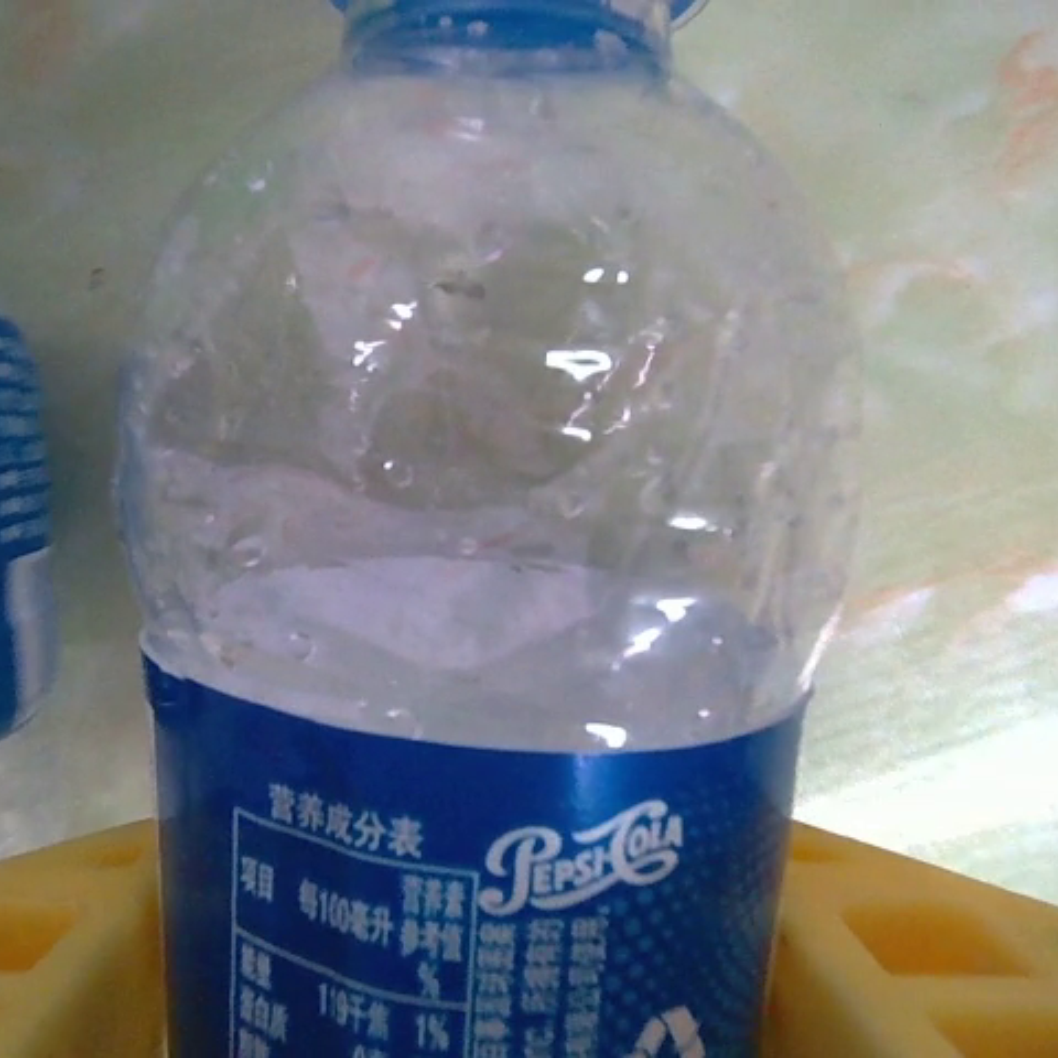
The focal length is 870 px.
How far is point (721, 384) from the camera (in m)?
0.102
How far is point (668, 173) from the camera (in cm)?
10.2
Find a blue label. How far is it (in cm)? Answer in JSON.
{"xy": [384, 898], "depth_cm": 5.6}
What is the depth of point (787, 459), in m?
0.104
